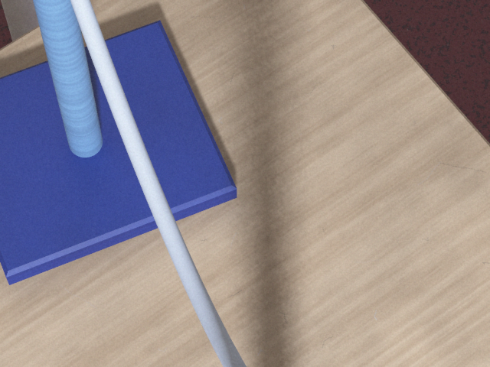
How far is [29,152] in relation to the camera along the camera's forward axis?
711 millimetres

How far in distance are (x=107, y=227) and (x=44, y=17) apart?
0.14 m

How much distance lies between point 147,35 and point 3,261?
13.8 centimetres

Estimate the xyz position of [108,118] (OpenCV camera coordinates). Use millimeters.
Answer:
(-67, -32, 719)

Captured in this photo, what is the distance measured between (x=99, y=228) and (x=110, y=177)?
0.03m

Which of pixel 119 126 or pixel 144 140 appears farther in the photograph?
pixel 144 140

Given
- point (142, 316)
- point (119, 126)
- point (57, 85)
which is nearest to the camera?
point (119, 126)

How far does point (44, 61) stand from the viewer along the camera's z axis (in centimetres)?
74.8

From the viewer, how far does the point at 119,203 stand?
2.300ft

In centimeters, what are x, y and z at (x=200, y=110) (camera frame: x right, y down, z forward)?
(-2.2, -3.6, 72.3)

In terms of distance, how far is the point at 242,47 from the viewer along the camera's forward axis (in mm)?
752

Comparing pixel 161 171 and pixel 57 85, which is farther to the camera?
pixel 161 171

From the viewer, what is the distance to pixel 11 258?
0.69 m

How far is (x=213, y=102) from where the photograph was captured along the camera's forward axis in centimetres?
74.0

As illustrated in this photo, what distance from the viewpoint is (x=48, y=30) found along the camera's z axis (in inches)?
23.52

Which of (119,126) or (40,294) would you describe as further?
(40,294)

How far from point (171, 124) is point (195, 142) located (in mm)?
16

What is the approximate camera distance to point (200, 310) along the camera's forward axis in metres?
0.47

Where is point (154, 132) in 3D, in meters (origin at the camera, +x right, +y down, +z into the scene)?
(-0.044, -0.025, 0.716)

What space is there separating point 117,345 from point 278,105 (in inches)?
5.81

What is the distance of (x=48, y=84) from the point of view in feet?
2.38

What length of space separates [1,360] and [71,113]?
0.12 m

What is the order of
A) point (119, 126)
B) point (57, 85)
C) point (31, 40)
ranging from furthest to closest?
1. point (31, 40)
2. point (57, 85)
3. point (119, 126)
